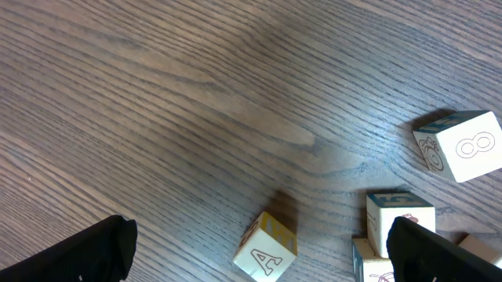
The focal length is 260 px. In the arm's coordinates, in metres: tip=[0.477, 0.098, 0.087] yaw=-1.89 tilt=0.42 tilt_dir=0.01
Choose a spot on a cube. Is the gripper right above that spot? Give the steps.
Cube: at (460, 147)
Going straight down, the gripper lands at: (268, 179)
Offset right in the image ~ 0.107 m
Offset up in the image ~ 0.028 m
Image right, in the arm's axes = (cos(yaw), sin(yaw)) = (cos(-1.89), sin(-1.89)) = (-0.314, -0.949)
Image up, in the arm's axes = (-sin(yaw), cos(yaw)) = (0.949, -0.314)
Move = offset right * image right + offset up * image up = 0.107 * (-0.314, -0.949) + 0.028 * (0.949, -0.314) = (-0.007, -0.110) m
Goal = tip + move = (0.477, 0.098) + (-0.007, -0.110) = (0.470, -0.012) m
Length of the move = sqrt((-0.007)**2 + (-0.110)**2) = 0.110 m
Lined up (within 0.02 m)? 0.110 >= 0.02, so no
